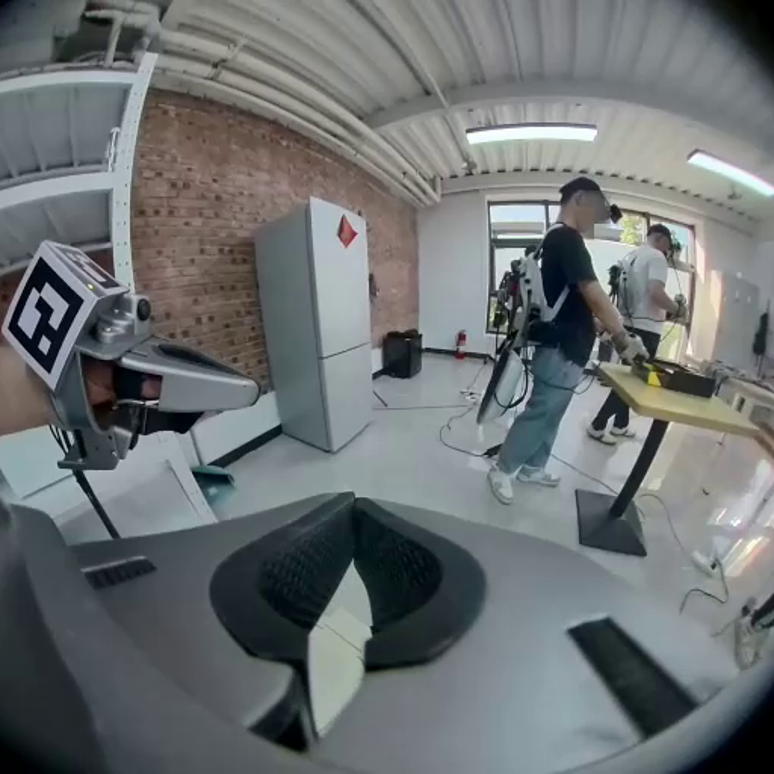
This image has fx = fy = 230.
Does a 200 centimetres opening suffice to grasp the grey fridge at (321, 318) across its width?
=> yes
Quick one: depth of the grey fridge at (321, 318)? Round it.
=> 114 centimetres
